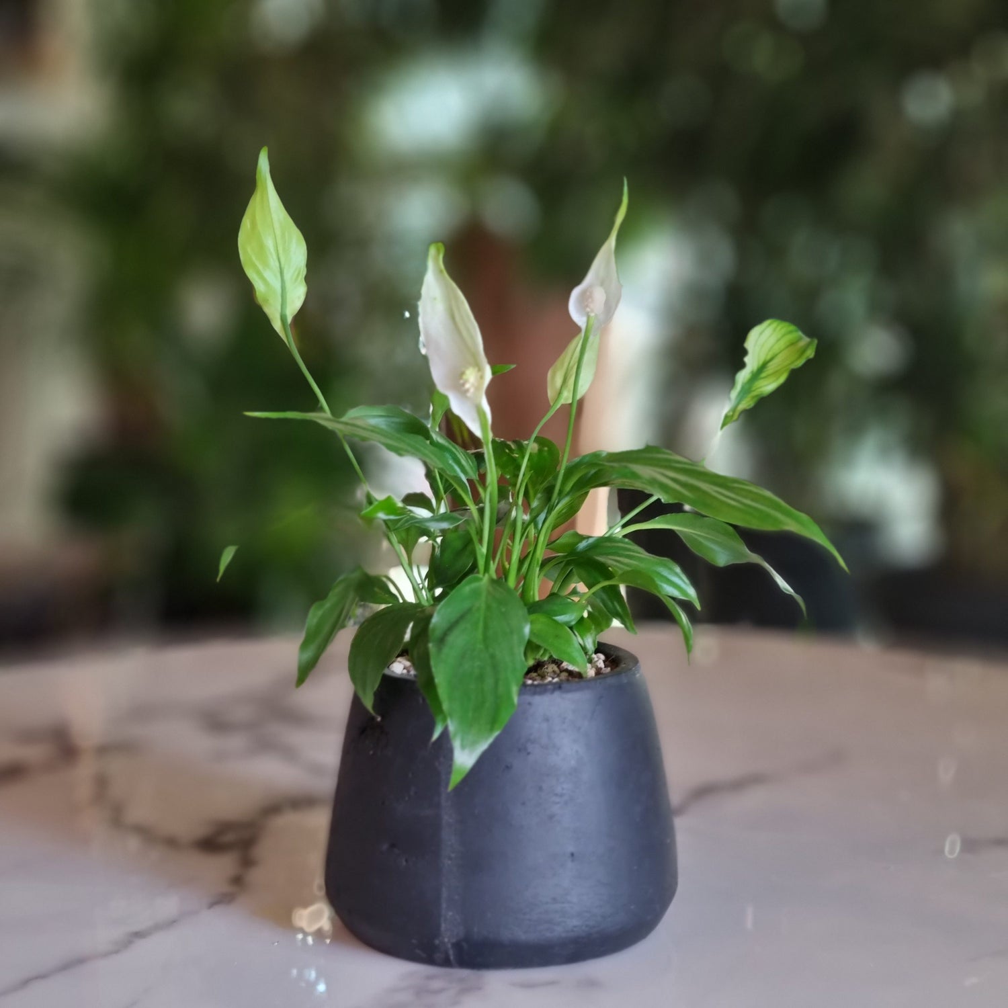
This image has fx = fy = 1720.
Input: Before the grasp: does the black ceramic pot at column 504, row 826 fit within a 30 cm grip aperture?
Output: yep
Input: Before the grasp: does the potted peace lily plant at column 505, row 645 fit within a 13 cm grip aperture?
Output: nope
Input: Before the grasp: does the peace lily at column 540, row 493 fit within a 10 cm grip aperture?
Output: nope
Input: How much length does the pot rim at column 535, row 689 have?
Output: 9.9 cm
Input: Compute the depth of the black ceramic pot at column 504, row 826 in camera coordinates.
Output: 63.4 cm
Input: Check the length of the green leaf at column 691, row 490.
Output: 10.1 cm
